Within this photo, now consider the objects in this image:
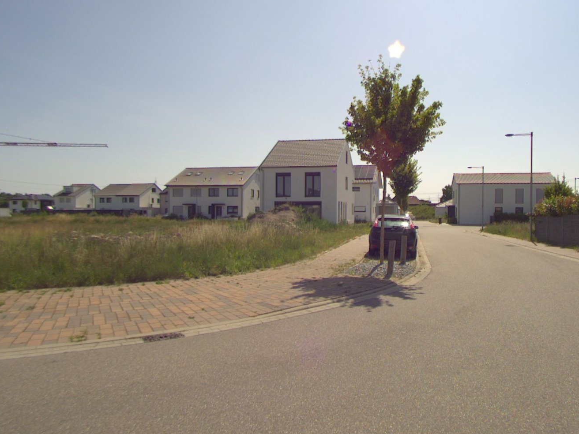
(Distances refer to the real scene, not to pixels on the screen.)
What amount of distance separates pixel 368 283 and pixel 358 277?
2.31 ft

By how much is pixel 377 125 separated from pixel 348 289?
15.6 ft

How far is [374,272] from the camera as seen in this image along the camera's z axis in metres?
11.1

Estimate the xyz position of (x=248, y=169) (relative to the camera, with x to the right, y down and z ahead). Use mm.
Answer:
(-7138, -7978, 77273)

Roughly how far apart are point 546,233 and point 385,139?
17.9 meters

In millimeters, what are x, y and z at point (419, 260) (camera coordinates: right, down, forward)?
(4295, 1392, 14260)

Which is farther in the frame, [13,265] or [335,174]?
[335,174]

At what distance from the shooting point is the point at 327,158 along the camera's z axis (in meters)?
44.4

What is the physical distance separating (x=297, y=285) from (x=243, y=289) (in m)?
1.20

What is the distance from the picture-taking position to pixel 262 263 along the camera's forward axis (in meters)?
11.9

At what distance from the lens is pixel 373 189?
66.5m

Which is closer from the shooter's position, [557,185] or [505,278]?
[505,278]

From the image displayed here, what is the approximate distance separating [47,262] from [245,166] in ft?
228

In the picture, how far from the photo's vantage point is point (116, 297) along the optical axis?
8148mm

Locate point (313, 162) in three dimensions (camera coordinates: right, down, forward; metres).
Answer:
(2.49, -5.18, 43.72)

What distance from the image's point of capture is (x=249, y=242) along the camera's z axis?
14.3 metres

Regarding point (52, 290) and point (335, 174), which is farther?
point (335, 174)

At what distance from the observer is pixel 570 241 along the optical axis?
2035cm

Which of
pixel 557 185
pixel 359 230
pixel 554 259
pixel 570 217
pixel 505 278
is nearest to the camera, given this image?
pixel 505 278

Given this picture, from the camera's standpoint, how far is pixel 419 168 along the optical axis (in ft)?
101

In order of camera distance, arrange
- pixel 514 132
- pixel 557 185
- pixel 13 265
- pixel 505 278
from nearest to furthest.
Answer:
pixel 13 265, pixel 505 278, pixel 514 132, pixel 557 185

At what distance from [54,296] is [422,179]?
88.1 ft

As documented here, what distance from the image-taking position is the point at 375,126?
36.9 feet
